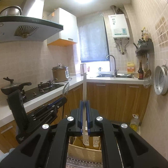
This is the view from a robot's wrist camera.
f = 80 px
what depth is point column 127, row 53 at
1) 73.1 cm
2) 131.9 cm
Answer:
2)
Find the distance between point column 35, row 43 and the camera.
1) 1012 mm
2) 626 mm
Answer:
1)
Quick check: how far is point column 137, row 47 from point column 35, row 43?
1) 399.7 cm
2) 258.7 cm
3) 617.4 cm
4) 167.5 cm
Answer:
4)
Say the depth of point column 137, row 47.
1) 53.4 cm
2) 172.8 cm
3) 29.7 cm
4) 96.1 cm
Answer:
4)
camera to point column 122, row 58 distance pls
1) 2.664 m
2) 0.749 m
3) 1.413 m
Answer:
3)
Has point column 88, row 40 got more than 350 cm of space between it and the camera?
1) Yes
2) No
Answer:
2)
